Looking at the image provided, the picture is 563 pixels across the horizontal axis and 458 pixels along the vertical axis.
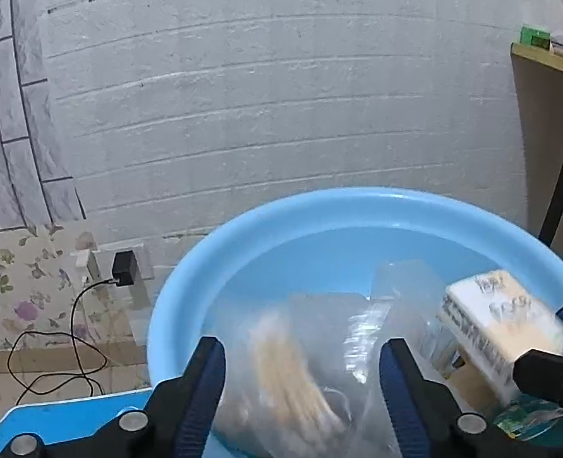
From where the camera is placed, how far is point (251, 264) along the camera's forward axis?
26.9 centimetres

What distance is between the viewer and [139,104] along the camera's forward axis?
60.8 cm

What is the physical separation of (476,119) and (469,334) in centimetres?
71.5

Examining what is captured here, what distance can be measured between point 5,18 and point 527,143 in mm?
1115

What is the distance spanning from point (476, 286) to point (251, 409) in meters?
0.118

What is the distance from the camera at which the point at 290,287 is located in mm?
285

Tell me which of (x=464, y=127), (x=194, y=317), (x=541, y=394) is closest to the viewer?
(x=541, y=394)

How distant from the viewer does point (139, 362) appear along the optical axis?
90.4cm

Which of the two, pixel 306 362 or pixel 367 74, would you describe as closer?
pixel 306 362

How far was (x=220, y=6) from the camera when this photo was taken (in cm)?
54.5

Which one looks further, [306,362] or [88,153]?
[88,153]

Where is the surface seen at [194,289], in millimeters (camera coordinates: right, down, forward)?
(-52, 36, 226)

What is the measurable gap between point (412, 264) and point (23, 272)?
2.757ft

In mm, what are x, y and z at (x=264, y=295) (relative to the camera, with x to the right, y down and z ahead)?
(-12, 47, 271)

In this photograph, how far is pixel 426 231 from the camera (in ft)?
0.940

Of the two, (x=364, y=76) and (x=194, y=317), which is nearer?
(x=194, y=317)

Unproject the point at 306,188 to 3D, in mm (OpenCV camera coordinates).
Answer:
(49, -80, 753)

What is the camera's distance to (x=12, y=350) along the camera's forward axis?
32.72 inches

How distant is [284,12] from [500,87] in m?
0.479

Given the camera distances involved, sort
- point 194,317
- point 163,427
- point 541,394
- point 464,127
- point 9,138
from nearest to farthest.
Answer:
1. point 163,427
2. point 541,394
3. point 194,317
4. point 9,138
5. point 464,127

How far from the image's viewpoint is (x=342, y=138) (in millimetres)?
710

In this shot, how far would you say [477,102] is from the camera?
70.4 centimetres

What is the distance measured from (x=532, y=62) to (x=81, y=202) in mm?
985
